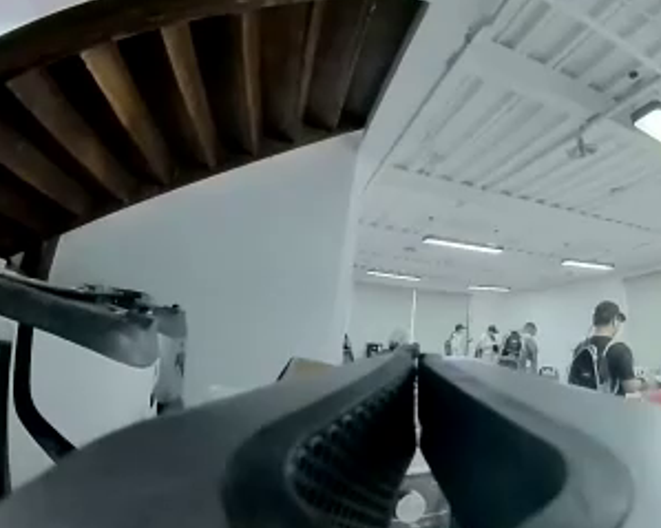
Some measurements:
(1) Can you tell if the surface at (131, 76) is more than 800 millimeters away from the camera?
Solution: yes
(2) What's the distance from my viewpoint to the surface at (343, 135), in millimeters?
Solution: Approximately 2258 millimeters.
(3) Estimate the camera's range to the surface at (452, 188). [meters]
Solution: 3.028 meters or so.
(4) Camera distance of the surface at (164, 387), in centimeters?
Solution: 146.6 centimeters from the camera.
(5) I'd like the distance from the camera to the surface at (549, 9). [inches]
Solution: The camera is 40.4 inches from the surface at (549, 9).
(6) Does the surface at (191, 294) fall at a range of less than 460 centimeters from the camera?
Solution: yes
